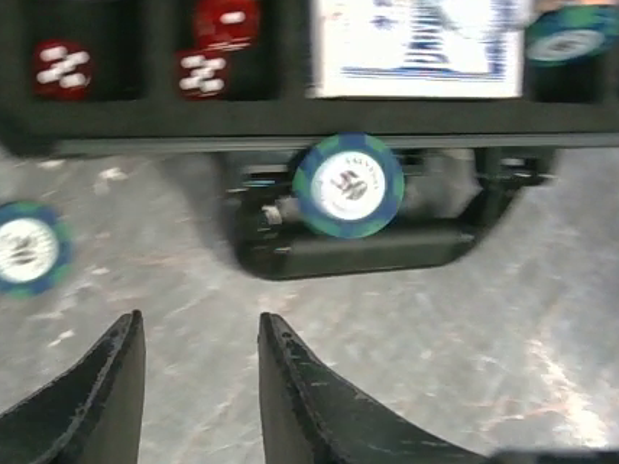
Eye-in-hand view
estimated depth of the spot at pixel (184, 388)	11.2 inches
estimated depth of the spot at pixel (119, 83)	8.9 inches
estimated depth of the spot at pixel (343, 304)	12.5 inches
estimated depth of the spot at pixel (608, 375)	15.8 inches
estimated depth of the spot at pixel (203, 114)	8.9 inches
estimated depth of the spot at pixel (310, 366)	4.2 inches
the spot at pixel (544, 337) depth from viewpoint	14.9 inches
